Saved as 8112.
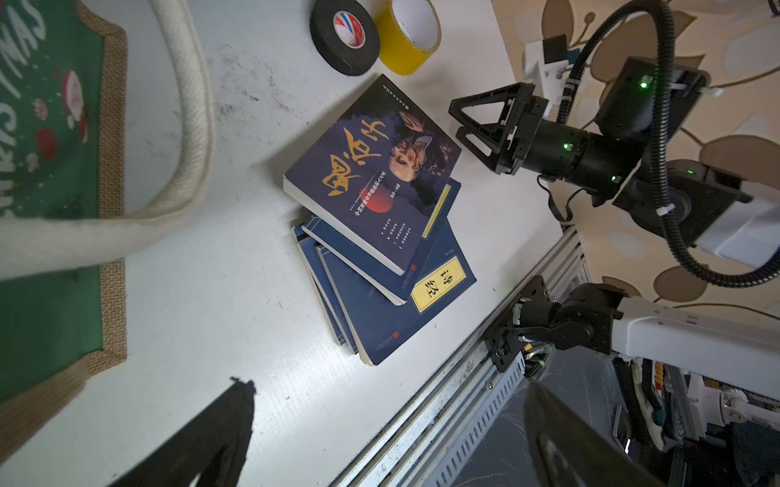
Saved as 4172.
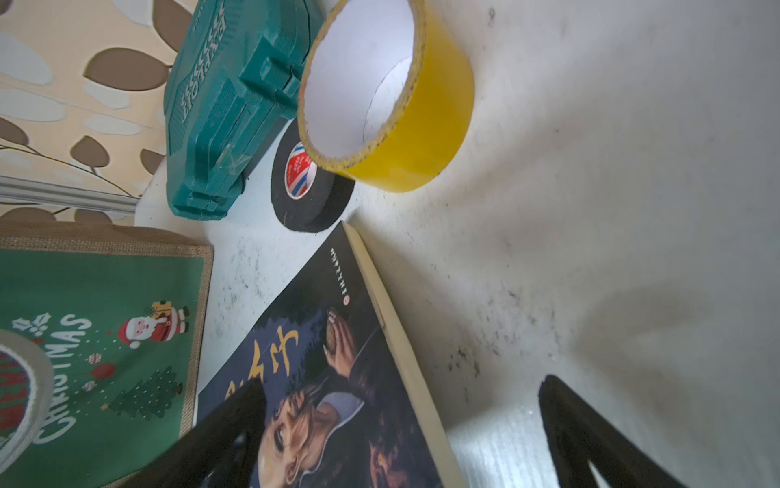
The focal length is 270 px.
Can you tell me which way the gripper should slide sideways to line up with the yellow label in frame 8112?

right

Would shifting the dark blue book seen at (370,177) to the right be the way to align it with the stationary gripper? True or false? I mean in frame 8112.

True

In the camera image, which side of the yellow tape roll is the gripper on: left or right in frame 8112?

left

